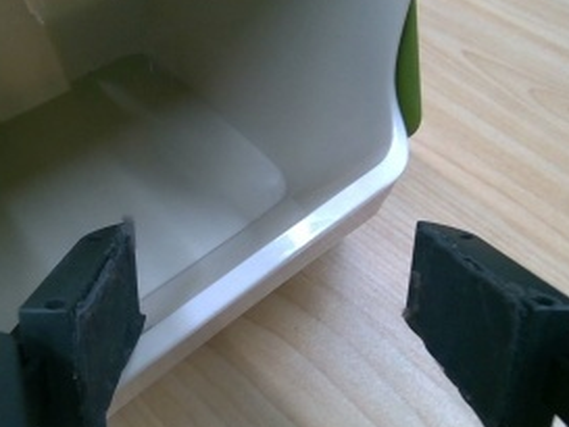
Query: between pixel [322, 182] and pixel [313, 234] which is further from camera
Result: Pixel [322, 182]
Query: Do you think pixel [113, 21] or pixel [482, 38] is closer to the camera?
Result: Pixel [113, 21]
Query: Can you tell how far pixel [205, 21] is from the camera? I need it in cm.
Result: 21.2 cm
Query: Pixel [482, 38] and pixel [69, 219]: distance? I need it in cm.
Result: 26.4 cm
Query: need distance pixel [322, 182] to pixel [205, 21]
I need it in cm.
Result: 9.5 cm
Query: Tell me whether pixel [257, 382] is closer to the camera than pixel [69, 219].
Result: Yes
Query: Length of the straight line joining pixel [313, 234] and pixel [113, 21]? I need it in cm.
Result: 18.5 cm
